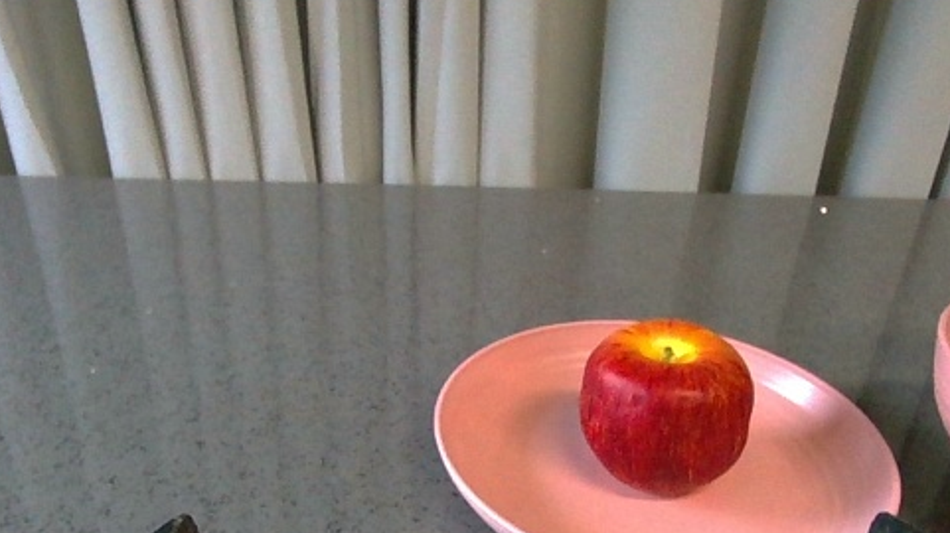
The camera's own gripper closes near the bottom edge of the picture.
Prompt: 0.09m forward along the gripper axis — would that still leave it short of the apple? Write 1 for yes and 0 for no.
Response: 1

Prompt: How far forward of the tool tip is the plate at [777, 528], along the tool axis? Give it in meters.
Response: 0.164

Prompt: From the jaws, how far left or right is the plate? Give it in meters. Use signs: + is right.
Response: +0.124

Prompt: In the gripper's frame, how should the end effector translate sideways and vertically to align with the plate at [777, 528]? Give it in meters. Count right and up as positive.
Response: [+0.124, -0.148]

